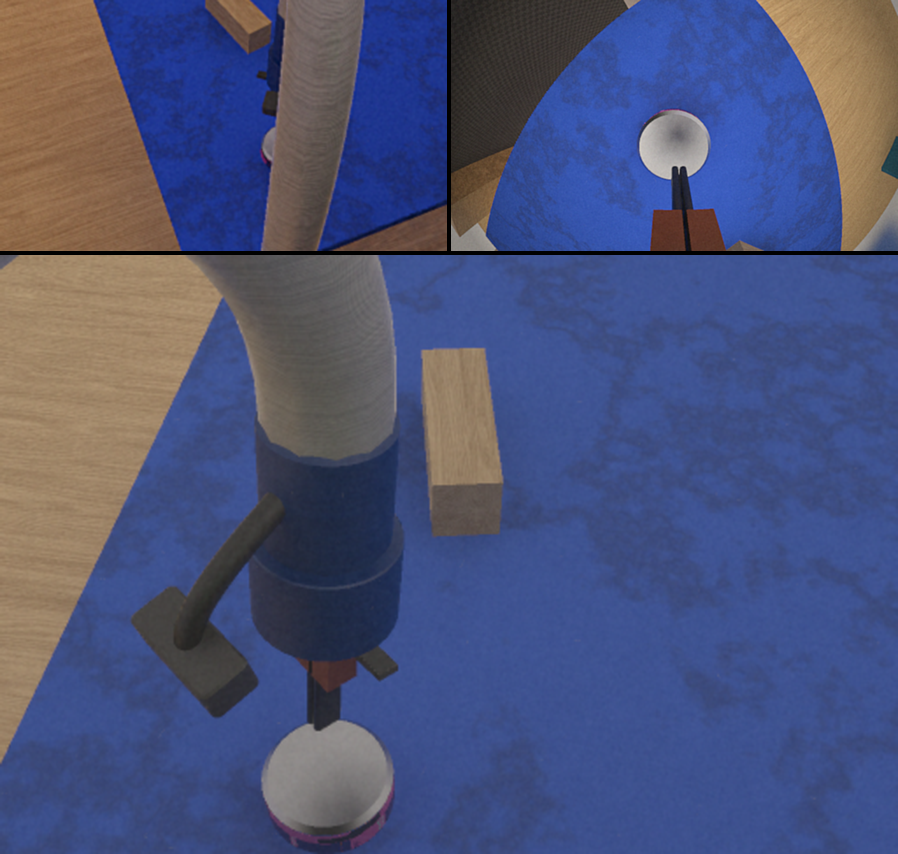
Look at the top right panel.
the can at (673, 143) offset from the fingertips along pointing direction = 0.052 m.
